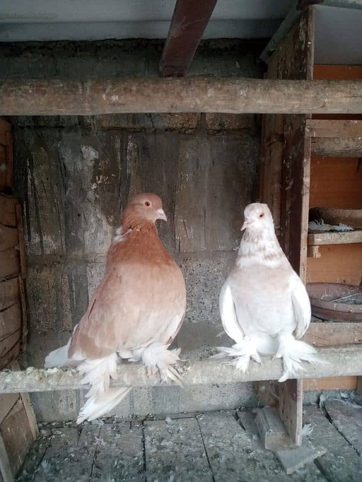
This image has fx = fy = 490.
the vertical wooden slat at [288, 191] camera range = 78 centimeters.
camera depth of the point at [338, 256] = 98 centimeters.
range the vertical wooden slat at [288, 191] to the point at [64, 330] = 47 centimeters.
